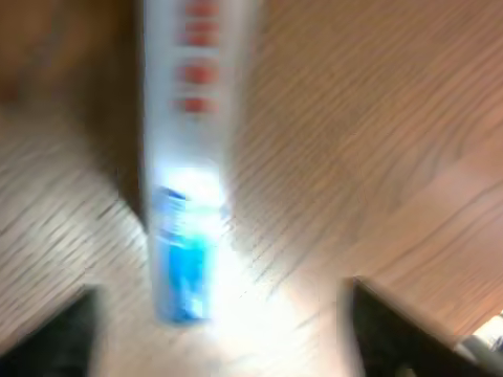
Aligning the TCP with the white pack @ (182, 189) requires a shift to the left.
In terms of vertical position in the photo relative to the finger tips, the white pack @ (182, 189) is further up.
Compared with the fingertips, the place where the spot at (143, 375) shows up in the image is lower.
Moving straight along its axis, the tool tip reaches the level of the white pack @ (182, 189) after 0.045 m.
